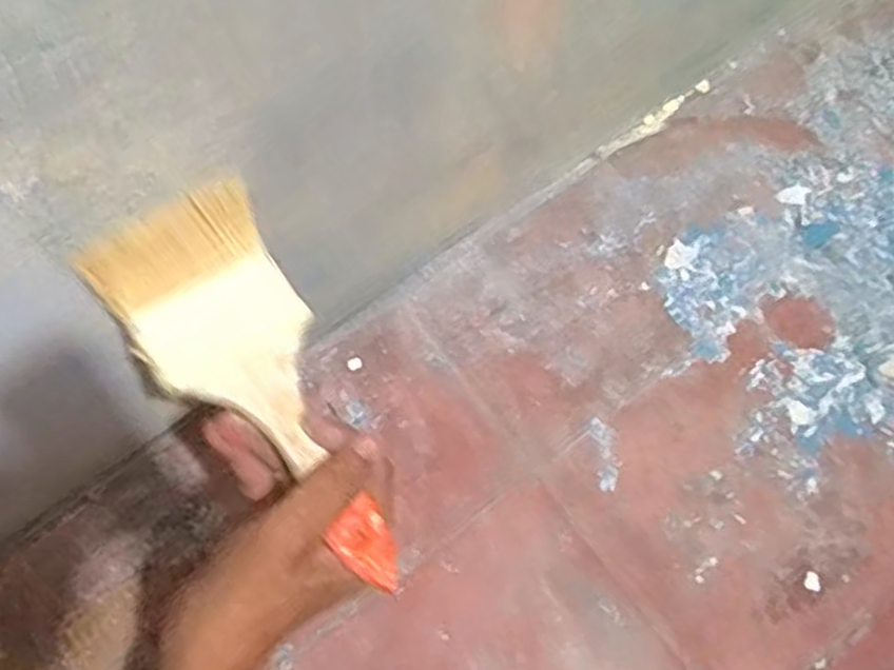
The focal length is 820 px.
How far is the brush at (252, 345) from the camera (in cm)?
36.6
